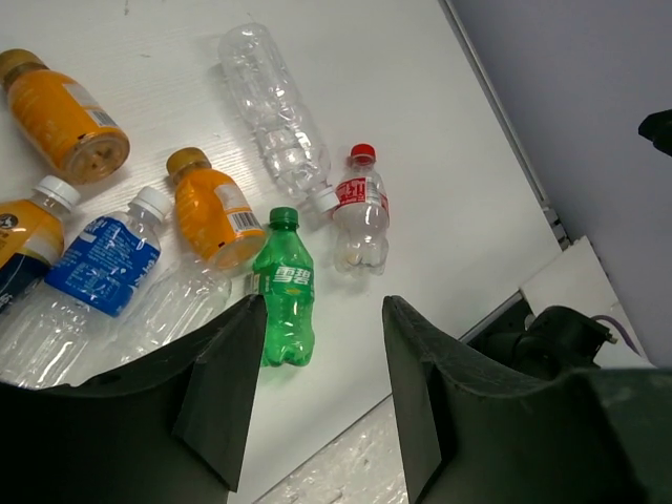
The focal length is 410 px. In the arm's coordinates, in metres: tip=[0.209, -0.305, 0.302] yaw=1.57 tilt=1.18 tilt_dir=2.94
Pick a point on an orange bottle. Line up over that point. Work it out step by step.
Orange bottle: pixel (57, 112)
Where the gripper would land: (208, 340)
Offset right in the picture ≈ -0.138 m
Offset up in the picture ≈ 0.171 m
Picture right, in the arm's axes = (cos(yaw), sin(yaw)) = (cos(1.57), sin(1.57)) = (0.001, 1.000)
Picture up, in the arm's axes = (-sin(yaw), cos(yaw)) = (-1.000, 0.001)
Move = offset right · picture right + offset up · picture up = -0.138 · (0.001, 1.000) + 0.171 · (-1.000, 0.001) = (-0.171, -0.138) m
Goal = tip + move = (0.209, -0.305) + (-0.171, -0.138) = (0.038, -0.443) m
Distance to move = √((-0.171)² + (-0.138)²) = 0.220 m
Lined up to begin with (within 0.02 m)? 0.220 ≥ 0.02, so no
